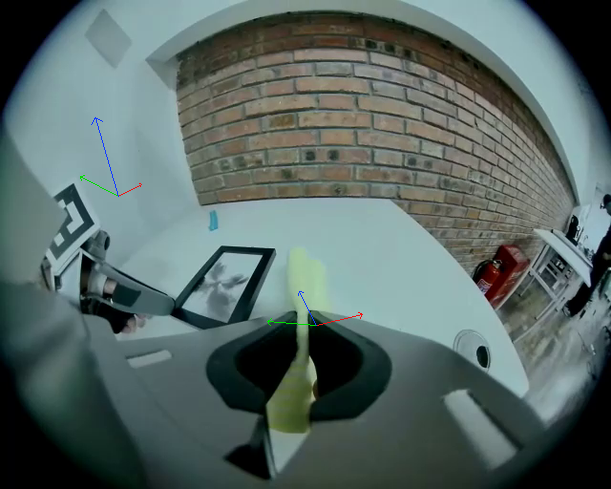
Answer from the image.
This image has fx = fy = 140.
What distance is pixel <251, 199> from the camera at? 53.1 cm
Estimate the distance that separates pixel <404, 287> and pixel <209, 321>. 25.0 cm
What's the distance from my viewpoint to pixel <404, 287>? 16.8 cm
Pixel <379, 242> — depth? 25.9 cm
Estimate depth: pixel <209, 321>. 13.3 cm
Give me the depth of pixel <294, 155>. 43.8 cm
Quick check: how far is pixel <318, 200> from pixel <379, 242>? 28.5 cm
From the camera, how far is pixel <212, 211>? 45.6 cm
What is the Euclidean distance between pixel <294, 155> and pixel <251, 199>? 23.4 cm
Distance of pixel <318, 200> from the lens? 48.4 cm
